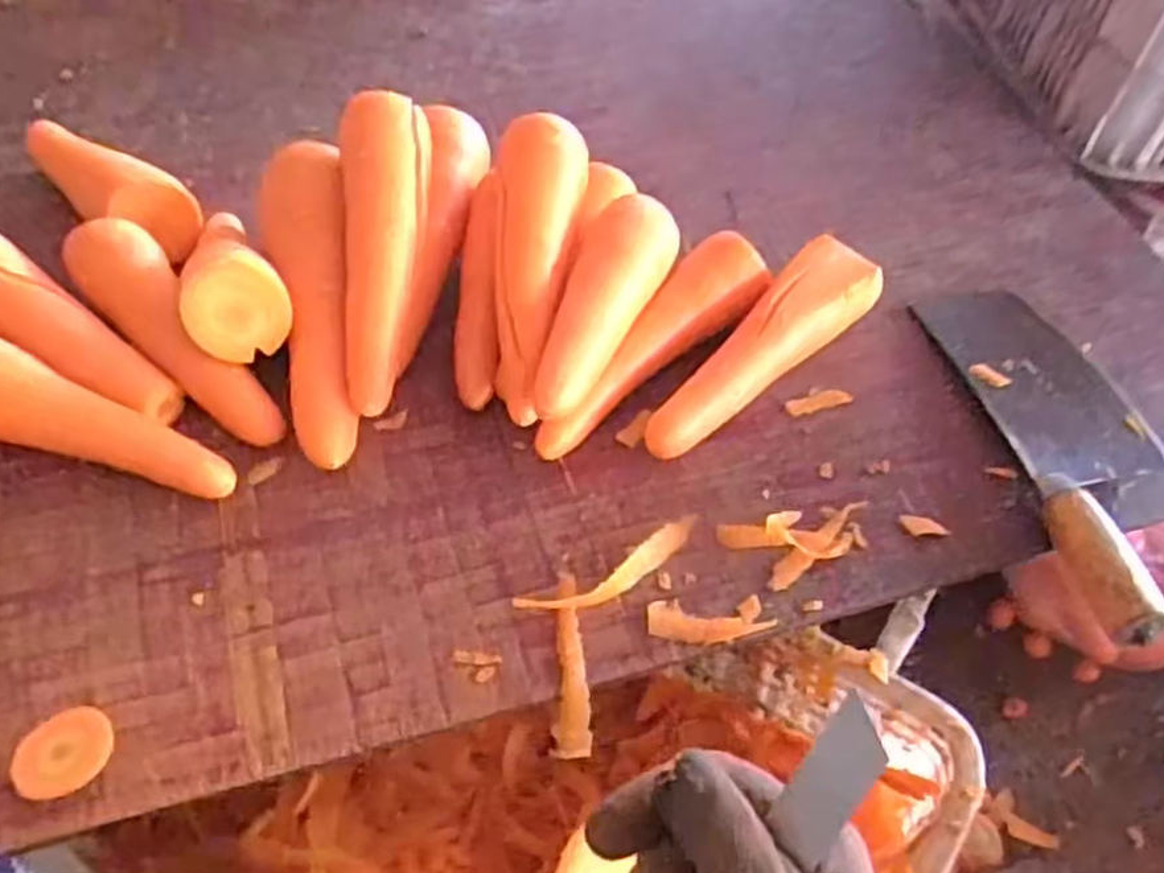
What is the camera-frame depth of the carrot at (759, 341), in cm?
56.1
